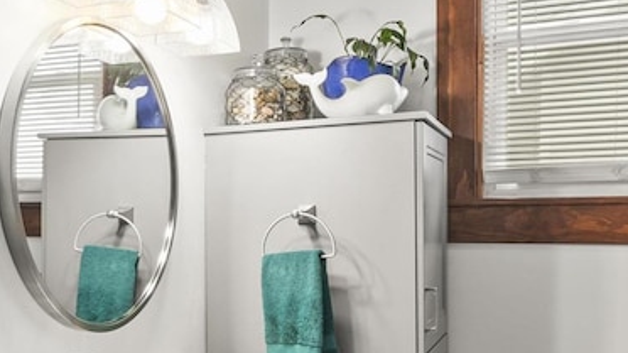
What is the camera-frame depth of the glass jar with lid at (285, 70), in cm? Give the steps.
Edges: (281, 38), (311, 117)
Real size across the view ≈ 24.0 cm
Size in the image = √((311 - 281)² + (117 - 38)²) = 85 px
Focal length ≈ 780 px
Distance = focal length · real size / size in the image = 780 · 24.0 / 85 = 220.2 cm
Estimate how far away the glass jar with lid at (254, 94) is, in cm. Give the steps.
Edges: (255, 61), (255, 125)
Real size across the view ≈ 17.5 cm
Size in the image = 125 - 61 = 64 px
Distance = focal length · real size / size in the image = 780 · 17.5 / 64 = 213.3 cm
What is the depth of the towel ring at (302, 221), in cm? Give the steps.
Edges: (262, 242), (336, 243)
Real size across the view ≈ 19.0 cm
Size in the image = √((336 - 262)² + (243 - 242)²) = 74 px
Distance = focal length · real size / size in the image = 780 · 19.0 / 74 = 200.3 cm
